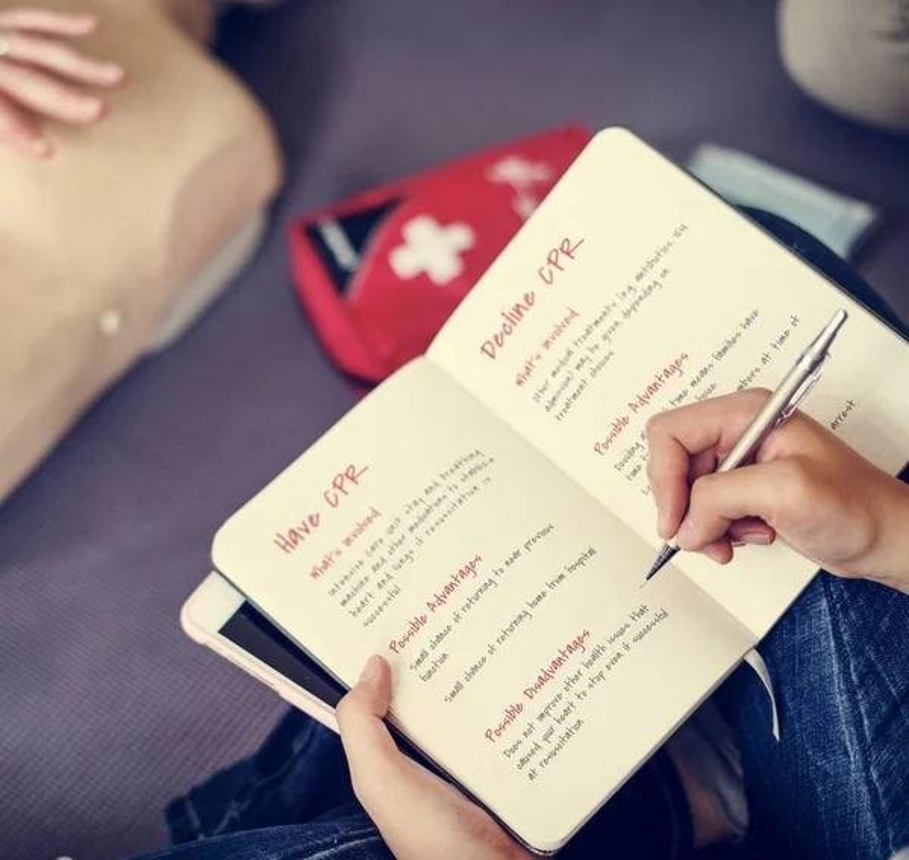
Camera distance of the tablet at (259,648)?
around 62.2 cm
camera to the notebook page at (482,601) distance pls
around 59.7 cm
Is the camera closer to the point at (8,735) than to the silver pen at (774,411)? (yes/no)
no
Can you tell how far the point at (671,297) is from the camera?
around 61.9 cm
Calculate the distance from the silver pen at (774,411) to the tablet at (259,648).
around 24.3 cm
The pen clip at (800,395) is how far from the camera?
around 55.0 cm
distance camera the point at (541,286)
around 63.0 cm
